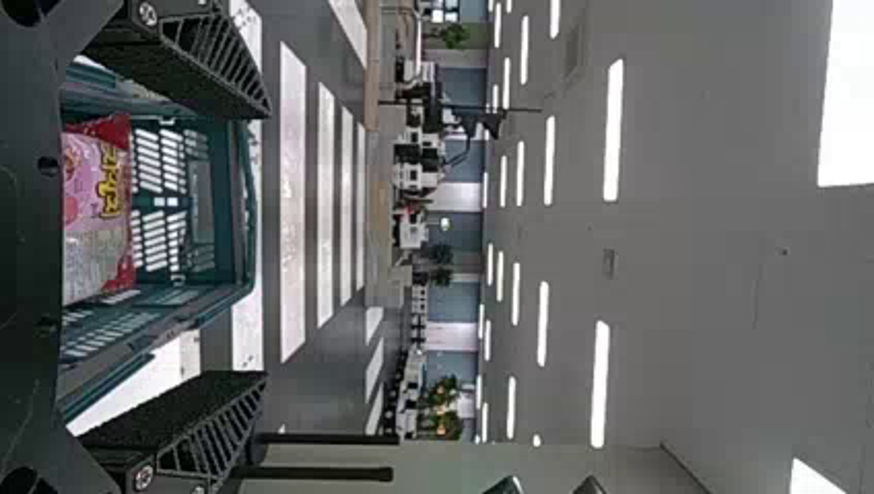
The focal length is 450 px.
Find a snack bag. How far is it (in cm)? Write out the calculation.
Position in the image: (97, 169)
Endpoints: (97, 122), (100, 293)
Apparent size = sqrt((100 - 97)^2 + (293 - 122)^2) = 171 px
Physical size ≈ 16.3 cm
Depth = focal length * physical size / apparent size = 450 * 16.3 / 171 = 42.9 cm
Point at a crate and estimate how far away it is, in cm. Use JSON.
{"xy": [194, 208], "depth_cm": 49.0}
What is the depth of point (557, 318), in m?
5.884
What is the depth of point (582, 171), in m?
5.024
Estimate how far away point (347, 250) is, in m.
5.278
